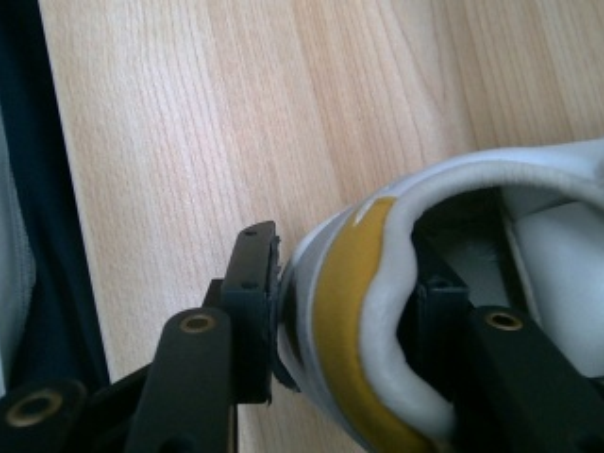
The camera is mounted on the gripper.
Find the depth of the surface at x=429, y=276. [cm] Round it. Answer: Roughly 8 cm from the viewpoint.
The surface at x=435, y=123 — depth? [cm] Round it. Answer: I'd estimate 13 cm.
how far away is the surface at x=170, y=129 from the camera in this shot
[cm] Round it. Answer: About 13 cm.
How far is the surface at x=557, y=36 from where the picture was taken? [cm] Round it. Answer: 13 cm or so.
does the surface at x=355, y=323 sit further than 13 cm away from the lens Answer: No.
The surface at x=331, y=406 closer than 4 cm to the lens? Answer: No.
